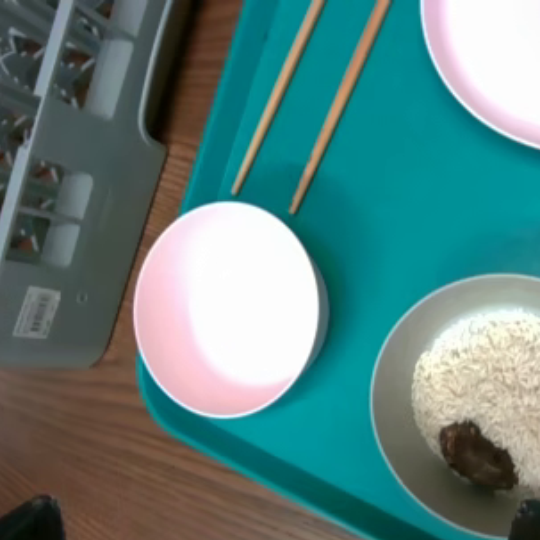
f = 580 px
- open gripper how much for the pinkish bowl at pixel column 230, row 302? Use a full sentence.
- The breadth of the pinkish bowl at pixel column 230, row 302 is about 0.116 m.
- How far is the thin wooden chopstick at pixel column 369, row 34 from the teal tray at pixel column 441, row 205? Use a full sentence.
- The distance of the thin wooden chopstick at pixel column 369, row 34 from the teal tray at pixel column 441, row 205 is about 0.110 m.
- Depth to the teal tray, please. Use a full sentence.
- From the look of it, the teal tray is 0.317 m from the camera.
